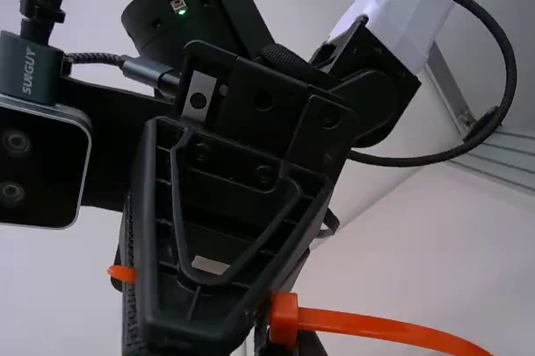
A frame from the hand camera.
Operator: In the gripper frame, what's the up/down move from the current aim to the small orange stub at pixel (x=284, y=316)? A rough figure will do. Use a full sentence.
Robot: In the tool frame, the up-or-down offset from the tool line to the small orange stub at pixel (x=284, y=316) is 2 centimeters up.
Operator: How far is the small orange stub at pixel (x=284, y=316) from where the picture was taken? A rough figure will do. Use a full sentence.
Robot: In camera coordinates, the small orange stub at pixel (x=284, y=316) has a depth of 8 centimeters.
